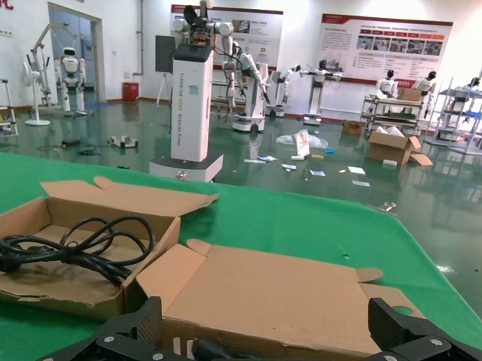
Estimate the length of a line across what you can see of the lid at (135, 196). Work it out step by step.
True size ≈ 30.8 cm
Endpoints: (41, 182), (203, 207)
Size in the image = √((203 − 41)² + (207 − 182)²) = 164 px
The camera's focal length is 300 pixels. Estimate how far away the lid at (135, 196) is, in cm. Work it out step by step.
Distance from the camera = focal length × true size / size in the image = 300 × 30.8 / 164 = 56.3 cm
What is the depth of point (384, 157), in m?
4.545
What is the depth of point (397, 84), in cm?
629.1
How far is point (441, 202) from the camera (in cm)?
312.7
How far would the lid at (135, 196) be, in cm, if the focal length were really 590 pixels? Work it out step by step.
Distance from the camera = focal length × true size / size in the image = 590 × 30.8 / 164 = 110.8 cm
